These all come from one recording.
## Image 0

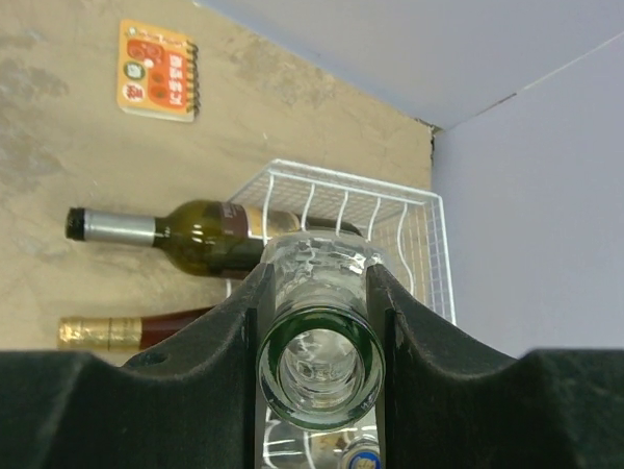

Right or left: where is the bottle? left
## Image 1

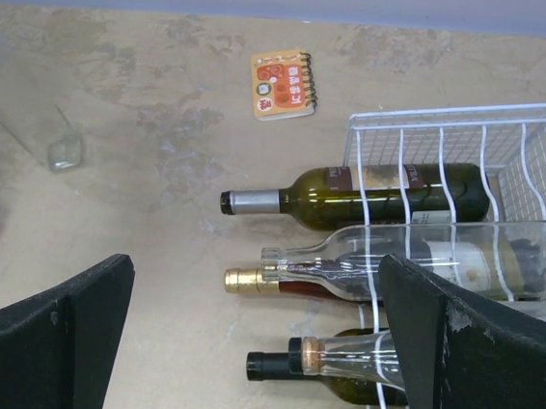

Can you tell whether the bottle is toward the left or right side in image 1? right
